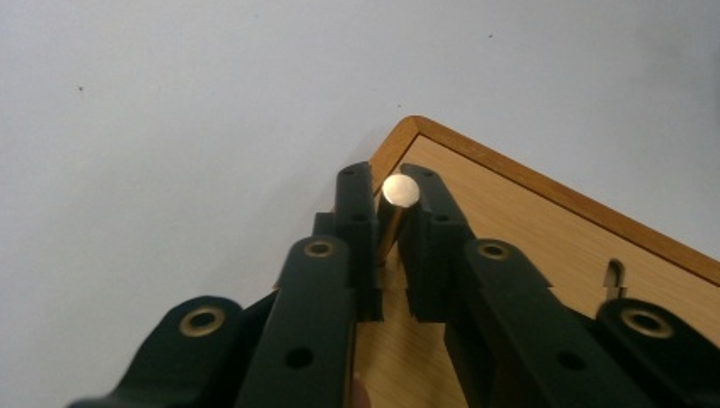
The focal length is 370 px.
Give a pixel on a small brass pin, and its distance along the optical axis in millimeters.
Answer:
(396, 211), 90 millimeters

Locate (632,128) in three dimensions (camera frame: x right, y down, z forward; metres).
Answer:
(0.135, -0.038, 0.181)

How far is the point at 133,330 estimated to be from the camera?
0.367 ft

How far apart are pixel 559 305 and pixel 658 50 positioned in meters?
0.243

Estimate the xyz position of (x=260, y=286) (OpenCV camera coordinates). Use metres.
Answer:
(-0.033, 0.027, 0.123)

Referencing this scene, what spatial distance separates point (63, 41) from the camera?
0.176 metres

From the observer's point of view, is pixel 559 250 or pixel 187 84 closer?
pixel 559 250

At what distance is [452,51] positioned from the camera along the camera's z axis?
19.8cm

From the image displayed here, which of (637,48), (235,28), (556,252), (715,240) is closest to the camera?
(556,252)

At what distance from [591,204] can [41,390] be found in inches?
7.03

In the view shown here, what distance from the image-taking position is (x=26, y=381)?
0.103 meters

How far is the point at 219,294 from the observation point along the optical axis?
0.394 ft

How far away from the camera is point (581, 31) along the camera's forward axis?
22.2 cm

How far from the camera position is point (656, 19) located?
23.9cm

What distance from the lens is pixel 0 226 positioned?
0.411 feet

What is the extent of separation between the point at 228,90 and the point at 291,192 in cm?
6.3

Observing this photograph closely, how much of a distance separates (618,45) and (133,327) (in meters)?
0.282

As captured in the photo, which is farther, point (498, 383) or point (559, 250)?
point (559, 250)
